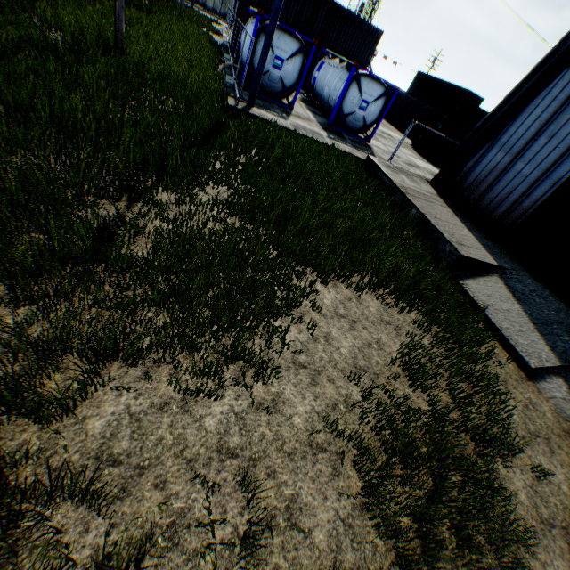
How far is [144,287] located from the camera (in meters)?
3.74

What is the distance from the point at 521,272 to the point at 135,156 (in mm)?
10552

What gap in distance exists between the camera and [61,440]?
235 centimetres

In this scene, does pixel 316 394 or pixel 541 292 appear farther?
pixel 541 292

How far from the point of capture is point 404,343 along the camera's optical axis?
5020 mm

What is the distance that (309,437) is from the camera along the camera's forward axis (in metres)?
3.16

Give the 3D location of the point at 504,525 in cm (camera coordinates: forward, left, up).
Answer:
(315, -243, -267)

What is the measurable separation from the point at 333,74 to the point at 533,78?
1054 cm

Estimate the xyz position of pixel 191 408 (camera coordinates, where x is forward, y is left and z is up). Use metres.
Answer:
(2.91, 0.95, -1.26)

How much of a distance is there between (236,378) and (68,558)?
72.9 inches

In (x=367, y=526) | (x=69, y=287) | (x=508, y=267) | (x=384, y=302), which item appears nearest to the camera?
(x=367, y=526)

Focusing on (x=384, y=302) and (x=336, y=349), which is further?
(x=384, y=302)

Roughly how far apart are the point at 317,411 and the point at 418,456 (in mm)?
1298

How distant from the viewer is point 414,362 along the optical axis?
4746 millimetres

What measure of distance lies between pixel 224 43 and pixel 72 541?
3387 cm

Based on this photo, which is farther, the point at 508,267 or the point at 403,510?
the point at 508,267

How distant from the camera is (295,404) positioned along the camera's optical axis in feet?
11.1

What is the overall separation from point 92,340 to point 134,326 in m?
0.45

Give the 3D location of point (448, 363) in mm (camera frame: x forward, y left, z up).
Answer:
(5082, -2914, -1405)

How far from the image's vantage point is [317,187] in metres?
7.79

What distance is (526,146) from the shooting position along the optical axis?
9680 mm

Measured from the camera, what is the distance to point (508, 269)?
8242mm

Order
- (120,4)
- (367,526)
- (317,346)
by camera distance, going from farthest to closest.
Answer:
(120,4), (317,346), (367,526)
